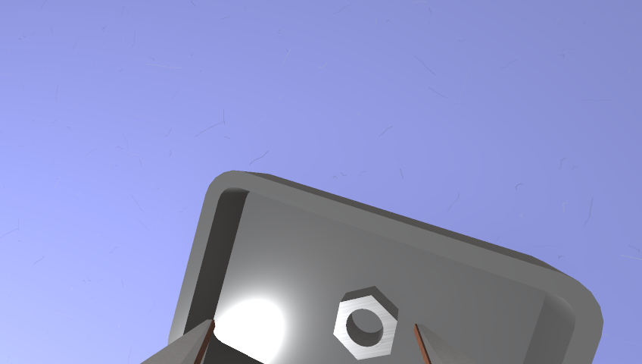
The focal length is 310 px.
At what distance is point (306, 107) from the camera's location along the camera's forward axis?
0.162m

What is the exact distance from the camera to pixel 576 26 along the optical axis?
0.128 m

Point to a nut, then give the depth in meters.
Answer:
[359,337], 0.141 meters

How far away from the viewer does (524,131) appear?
13.3 centimetres

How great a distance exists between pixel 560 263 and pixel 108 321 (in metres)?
0.254

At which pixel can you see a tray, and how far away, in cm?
[315,260], 15.6 cm

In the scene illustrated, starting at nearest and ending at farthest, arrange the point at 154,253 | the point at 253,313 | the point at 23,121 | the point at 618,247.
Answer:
the point at 618,247 < the point at 253,313 < the point at 154,253 < the point at 23,121

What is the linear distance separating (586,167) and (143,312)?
0.245 m

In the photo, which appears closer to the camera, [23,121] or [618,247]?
[618,247]

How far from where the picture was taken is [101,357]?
0.653 feet

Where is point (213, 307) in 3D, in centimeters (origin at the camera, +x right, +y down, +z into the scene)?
(-5.9, 6.9, 16.9)

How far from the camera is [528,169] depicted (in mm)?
132

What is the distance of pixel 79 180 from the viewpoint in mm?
207

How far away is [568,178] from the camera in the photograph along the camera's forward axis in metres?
0.128

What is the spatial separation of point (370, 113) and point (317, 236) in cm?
6.7

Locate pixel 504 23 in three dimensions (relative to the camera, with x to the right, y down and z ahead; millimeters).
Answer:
(82, -70, 136)

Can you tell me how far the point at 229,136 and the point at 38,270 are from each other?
17.7 cm

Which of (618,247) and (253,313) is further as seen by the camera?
(253,313)

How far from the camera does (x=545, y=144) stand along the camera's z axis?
5.15 inches
